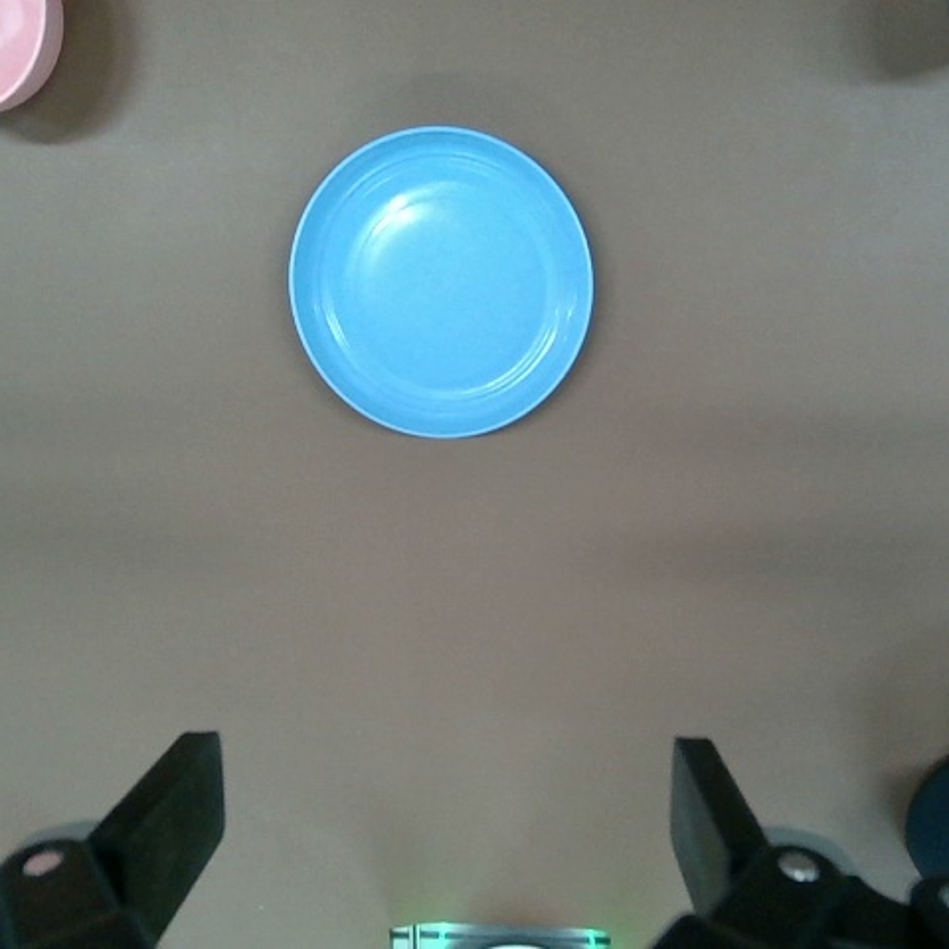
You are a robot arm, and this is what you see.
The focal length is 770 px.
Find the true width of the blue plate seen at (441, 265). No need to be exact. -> ~20 cm.
